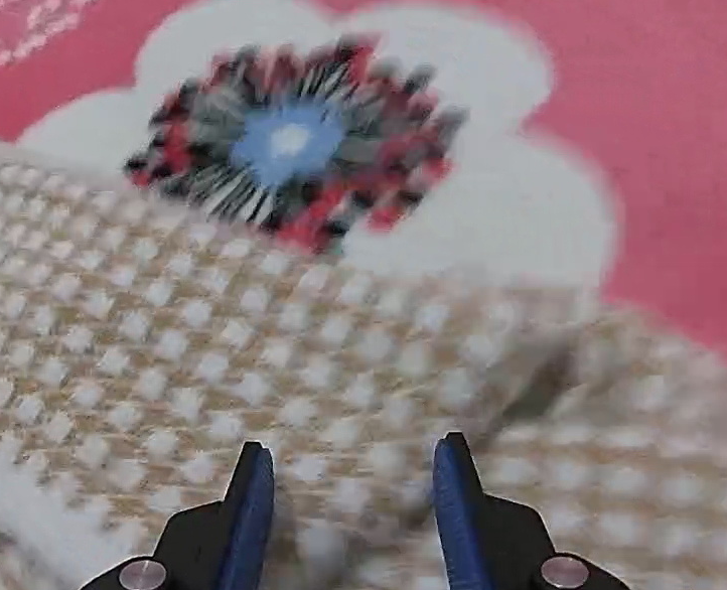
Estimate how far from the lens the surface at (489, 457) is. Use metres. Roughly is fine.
0.13 m

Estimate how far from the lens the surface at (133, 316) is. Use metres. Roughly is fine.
0.16 m

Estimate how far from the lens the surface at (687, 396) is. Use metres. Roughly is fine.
0.13 m

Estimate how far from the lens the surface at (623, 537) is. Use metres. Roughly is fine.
0.12 m

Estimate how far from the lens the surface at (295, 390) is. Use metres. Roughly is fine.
0.14 m

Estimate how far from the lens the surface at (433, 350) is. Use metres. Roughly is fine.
0.14 m

